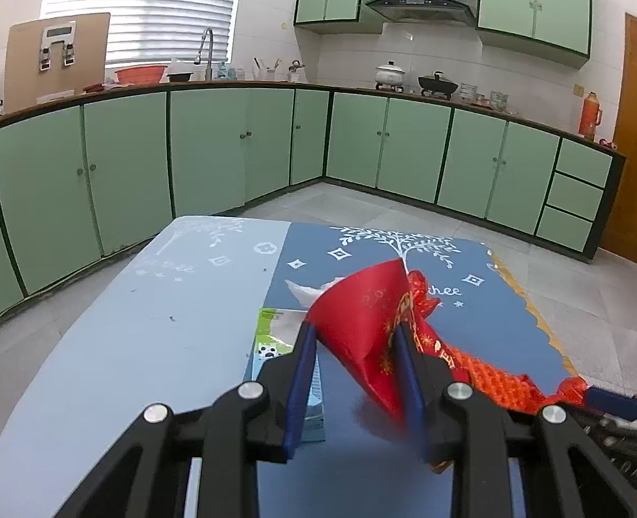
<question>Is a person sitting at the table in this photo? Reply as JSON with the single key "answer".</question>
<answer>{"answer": "no"}</answer>
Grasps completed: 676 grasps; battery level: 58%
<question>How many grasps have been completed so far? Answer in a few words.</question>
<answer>676 grasps</answer>
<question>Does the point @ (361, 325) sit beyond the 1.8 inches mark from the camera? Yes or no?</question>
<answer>yes</answer>
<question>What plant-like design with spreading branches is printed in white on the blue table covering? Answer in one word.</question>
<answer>Tree</answer>
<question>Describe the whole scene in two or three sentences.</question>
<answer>A pair of black gripper fingers reaches over a blue-covered table in a kitchen, near a shiny red item, an orange-red netted item and a small carton. Behind the table, pale green cabinets run along the walls beneath a dark-edged counter holding pots and other kitchen items. The floor is light grey tile, and a window with blinds is at the upper left.</answer>
